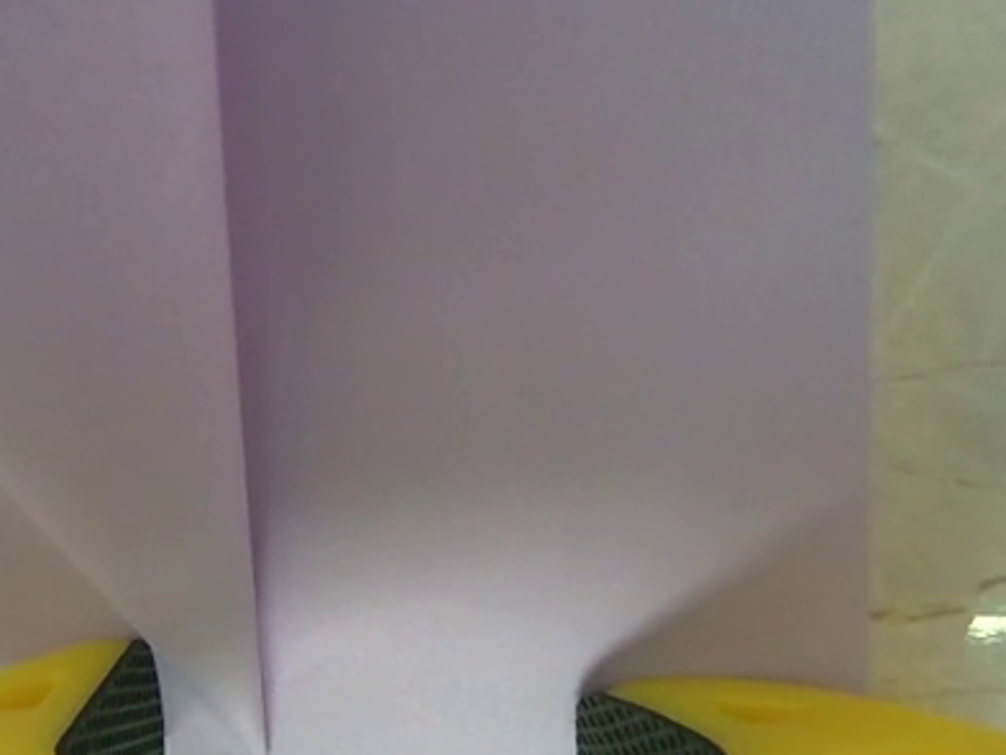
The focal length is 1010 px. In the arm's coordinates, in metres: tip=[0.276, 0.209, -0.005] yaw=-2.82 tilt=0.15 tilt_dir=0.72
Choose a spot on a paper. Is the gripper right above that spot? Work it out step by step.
Paper: pixel (500, 390)
Where the gripper would land: (398, 689)
Gap right in the picture ≈ 0.008 m
Gap up in the picture ≈ 0.039 m
Picture right, in the arm's axes = (cos(yaw), sin(yaw)) = (cos(-2.82), sin(-2.82)) = (-0.949, -0.316)
Picture up, in the arm's axes = (-sin(yaw), cos(yaw)) = (0.316, -0.949)
Move = gap right · picture right + gap up · picture up = 0.008 · (-0.949, -0.316) + 0.039 · (0.316, -0.949) = (0.005, -0.040) m
Goal = tip + move = (0.276, 0.209) + (0.005, -0.040) = (0.281, 0.169) m
Distance to move = √(0.005² + (-0.040)²) = 0.040 m
Lined up (within 0.02 m)? 0.040 ≥ 0.02, so no
